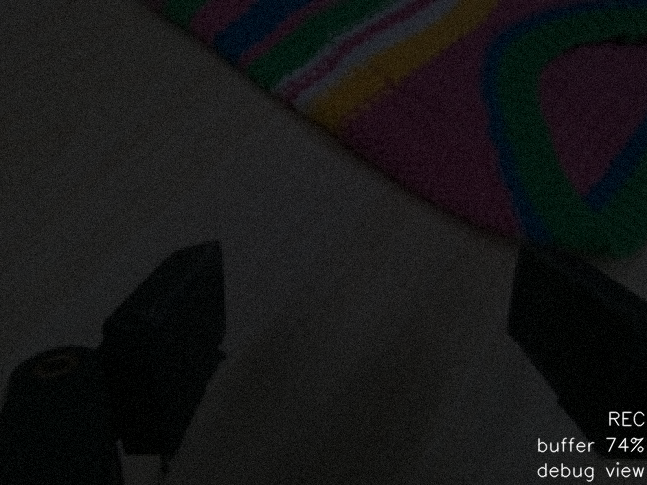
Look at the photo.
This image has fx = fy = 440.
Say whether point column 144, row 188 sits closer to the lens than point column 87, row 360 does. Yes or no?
no
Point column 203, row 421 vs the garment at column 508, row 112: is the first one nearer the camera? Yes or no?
yes
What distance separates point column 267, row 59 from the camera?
16.6 cm
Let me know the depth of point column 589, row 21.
18.5 cm
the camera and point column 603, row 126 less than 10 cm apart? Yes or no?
no
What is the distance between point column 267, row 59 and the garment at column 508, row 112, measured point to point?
9.2 cm
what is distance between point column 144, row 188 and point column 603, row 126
16.8 cm
